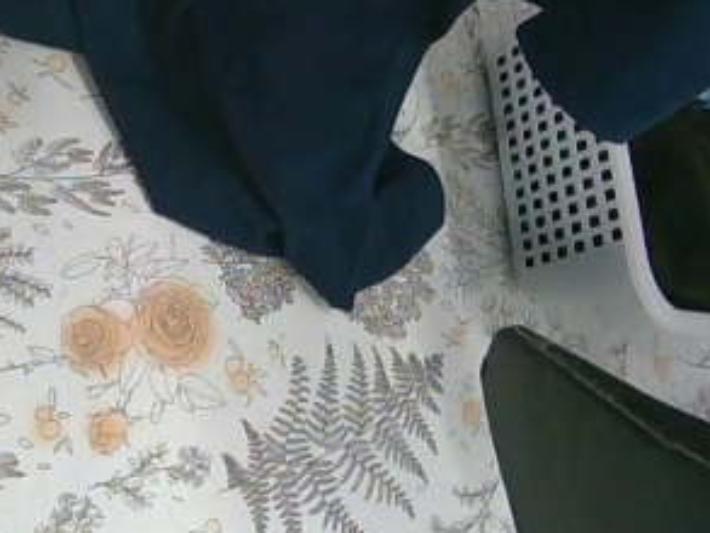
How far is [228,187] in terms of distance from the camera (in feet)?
1.416

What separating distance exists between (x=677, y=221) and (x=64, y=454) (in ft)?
1.208

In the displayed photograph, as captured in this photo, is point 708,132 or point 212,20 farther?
point 708,132

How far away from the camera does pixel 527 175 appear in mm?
574

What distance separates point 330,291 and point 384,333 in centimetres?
5.2

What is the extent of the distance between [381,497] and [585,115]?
245 mm

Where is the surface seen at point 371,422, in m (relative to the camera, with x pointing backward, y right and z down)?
(-0.488, 0.007, 0.079)

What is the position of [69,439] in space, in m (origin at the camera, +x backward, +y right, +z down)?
(-0.374, -0.116, 0.071)

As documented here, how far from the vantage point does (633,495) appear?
105mm

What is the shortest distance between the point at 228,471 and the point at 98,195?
13.7 centimetres

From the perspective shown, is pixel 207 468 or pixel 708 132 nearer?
pixel 207 468

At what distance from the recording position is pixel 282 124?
43.9 centimetres

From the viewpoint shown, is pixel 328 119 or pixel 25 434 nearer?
pixel 25 434

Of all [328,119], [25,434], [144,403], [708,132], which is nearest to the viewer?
[25,434]

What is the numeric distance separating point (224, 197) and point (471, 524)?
0.226 meters

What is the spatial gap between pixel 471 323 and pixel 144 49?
0.249m

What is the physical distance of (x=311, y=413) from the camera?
463 mm

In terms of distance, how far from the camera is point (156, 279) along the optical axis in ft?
1.369

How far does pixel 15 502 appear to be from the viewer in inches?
13.96

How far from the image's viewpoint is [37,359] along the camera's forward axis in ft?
1.218

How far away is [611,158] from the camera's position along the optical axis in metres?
0.497

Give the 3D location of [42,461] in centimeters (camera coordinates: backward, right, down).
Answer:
(-36.5, -12.5, 7.8)

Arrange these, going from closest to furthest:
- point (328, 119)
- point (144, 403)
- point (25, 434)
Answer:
point (25, 434) < point (144, 403) < point (328, 119)
